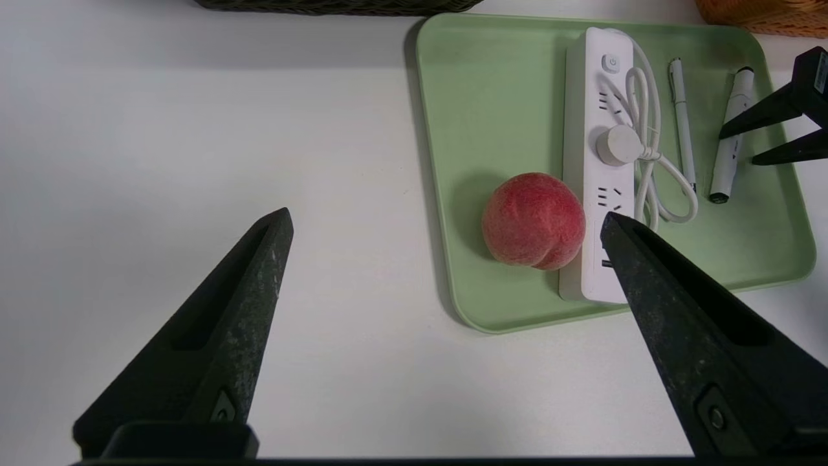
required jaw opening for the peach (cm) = 6.9
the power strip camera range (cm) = 33.4
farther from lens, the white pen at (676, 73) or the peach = white pen
